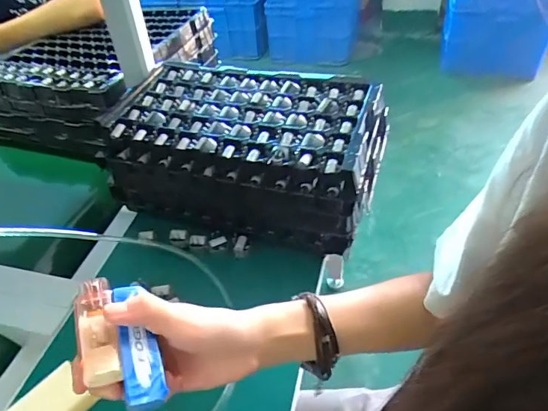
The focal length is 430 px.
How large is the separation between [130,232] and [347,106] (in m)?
0.359

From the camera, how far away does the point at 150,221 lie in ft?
2.105

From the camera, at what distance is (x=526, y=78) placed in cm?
201.3

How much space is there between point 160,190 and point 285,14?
5.590ft

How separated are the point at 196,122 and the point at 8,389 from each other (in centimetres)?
39.9

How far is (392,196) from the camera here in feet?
5.483

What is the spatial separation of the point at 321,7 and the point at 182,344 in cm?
211.3

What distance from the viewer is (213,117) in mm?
578

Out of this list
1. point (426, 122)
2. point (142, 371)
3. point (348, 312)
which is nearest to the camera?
point (142, 371)

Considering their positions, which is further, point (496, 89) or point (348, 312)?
point (496, 89)

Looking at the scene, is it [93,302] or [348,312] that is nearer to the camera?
[93,302]

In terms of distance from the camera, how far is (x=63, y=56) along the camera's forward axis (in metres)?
0.838

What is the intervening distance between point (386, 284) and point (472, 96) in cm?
189.7

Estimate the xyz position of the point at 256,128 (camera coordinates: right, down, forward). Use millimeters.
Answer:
(-23, -100, 553)

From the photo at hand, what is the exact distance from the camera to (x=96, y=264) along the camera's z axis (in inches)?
22.85

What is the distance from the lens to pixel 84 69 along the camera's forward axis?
2.566ft

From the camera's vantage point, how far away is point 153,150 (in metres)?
0.554

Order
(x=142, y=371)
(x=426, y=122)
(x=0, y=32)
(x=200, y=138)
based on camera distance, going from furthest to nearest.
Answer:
(x=426, y=122) → (x=0, y=32) → (x=200, y=138) → (x=142, y=371)

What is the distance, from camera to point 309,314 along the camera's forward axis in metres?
0.353

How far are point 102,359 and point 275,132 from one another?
352mm

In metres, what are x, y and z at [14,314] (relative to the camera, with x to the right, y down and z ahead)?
(-0.330, 0.138, 0.536)

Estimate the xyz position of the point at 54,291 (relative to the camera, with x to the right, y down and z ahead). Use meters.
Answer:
(-0.294, 0.115, 0.566)

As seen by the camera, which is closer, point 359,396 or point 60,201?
point 359,396
